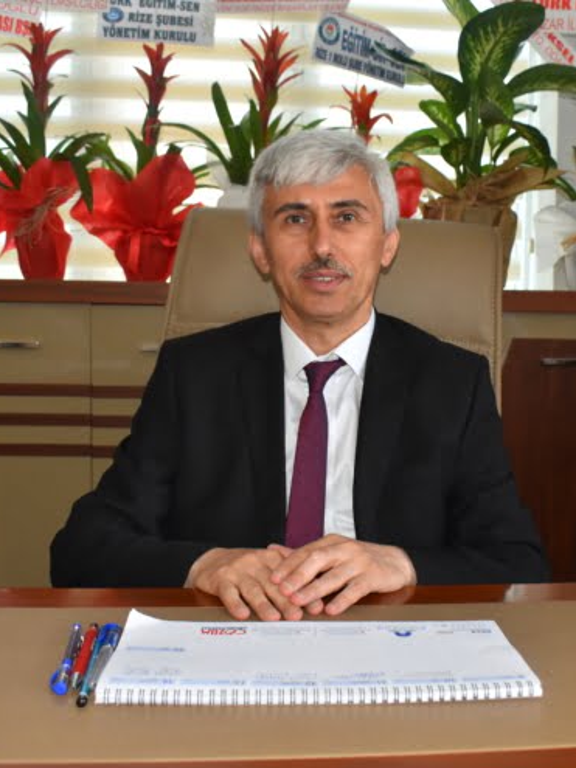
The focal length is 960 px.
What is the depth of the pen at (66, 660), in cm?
80.2
